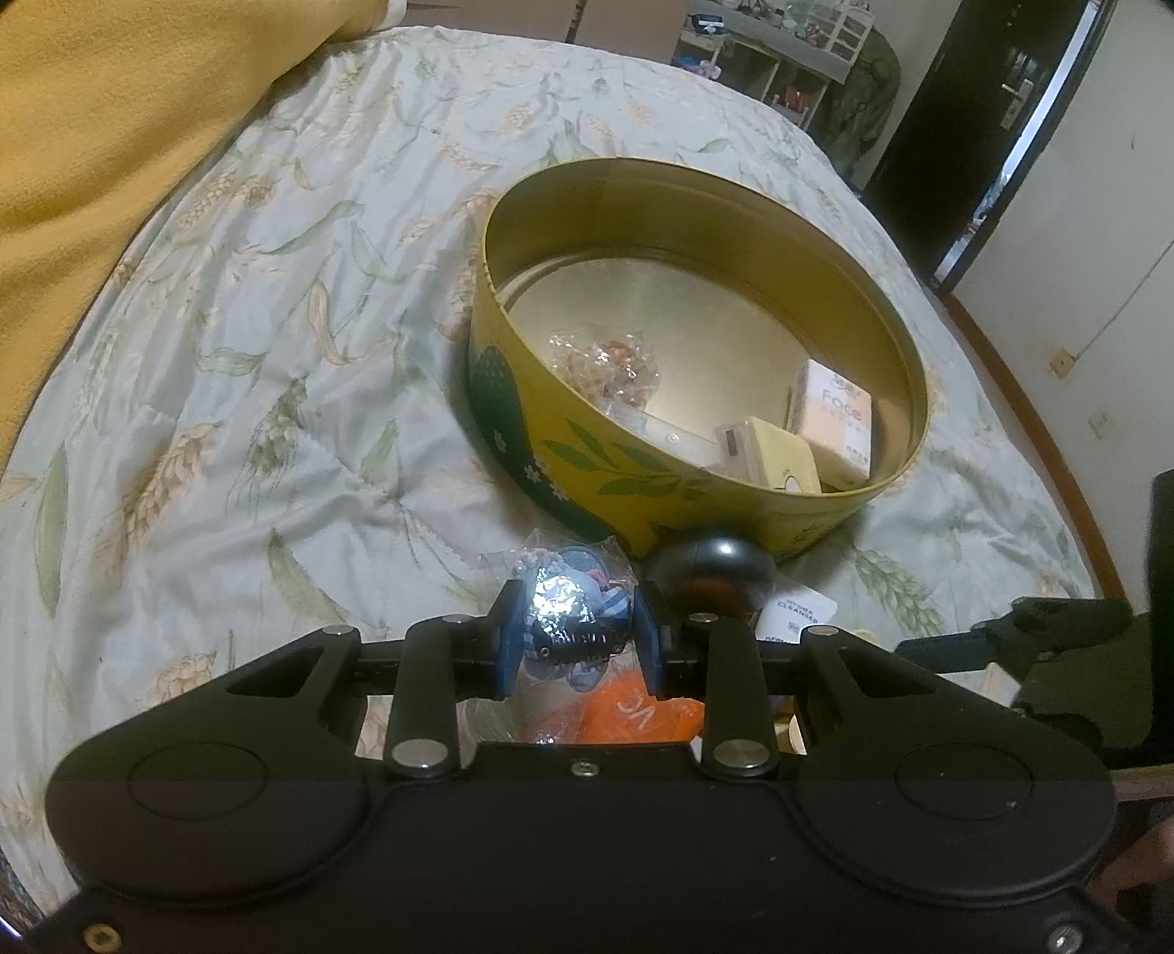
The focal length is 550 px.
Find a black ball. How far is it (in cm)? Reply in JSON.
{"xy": [703, 571], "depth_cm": 22.2}
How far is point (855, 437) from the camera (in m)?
0.309
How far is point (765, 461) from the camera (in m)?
0.240
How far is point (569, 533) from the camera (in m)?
0.268
